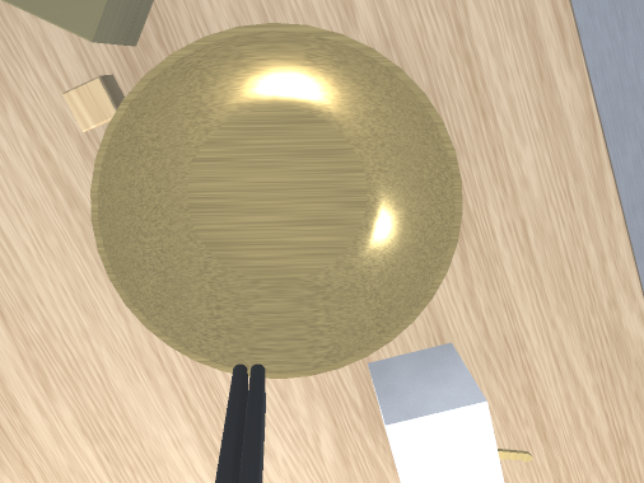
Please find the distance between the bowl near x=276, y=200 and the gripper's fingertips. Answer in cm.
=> 10.9 cm.
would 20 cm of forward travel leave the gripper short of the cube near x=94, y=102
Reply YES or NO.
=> NO.
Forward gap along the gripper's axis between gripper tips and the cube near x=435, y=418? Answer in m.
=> 0.064 m.
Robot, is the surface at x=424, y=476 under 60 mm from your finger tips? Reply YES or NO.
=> NO.
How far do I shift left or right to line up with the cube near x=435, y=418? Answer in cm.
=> Right by 8.0 cm.
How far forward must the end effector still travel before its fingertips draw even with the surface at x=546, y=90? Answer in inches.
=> 4.2 in.
